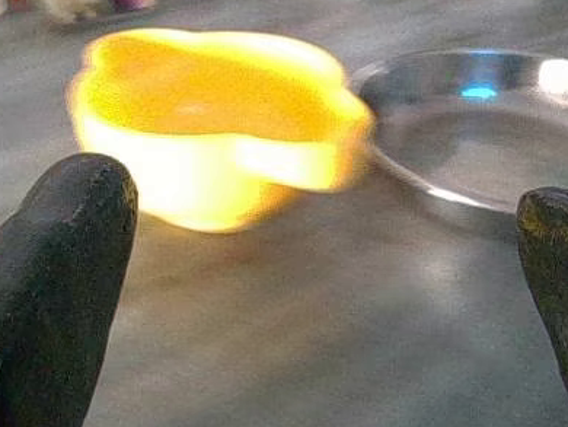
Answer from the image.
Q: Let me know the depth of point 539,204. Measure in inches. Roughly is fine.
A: 4 inches
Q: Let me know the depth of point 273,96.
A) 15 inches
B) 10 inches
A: B) 10 inches
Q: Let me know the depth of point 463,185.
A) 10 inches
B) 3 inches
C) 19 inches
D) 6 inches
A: A) 10 inches
